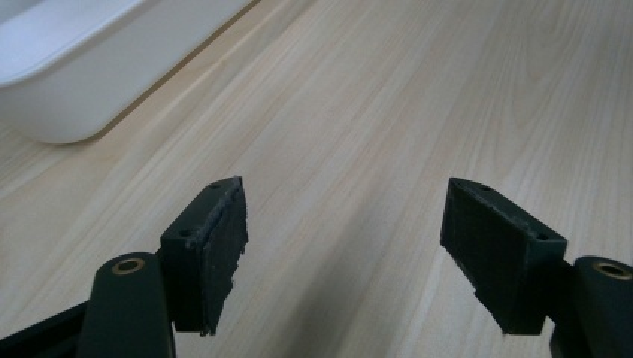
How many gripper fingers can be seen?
There are two gripper fingers in view.

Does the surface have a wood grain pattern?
Yes, the surface has a light wood grain pattern.

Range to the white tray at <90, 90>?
Roughly 14.1 cm from the viewpoint.

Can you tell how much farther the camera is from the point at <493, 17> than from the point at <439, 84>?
3.3 cm more distance.

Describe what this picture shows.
Two black gripper fingers are held open over a light wood-grain surface, with part of a white container with a rounded corner at the upper left.

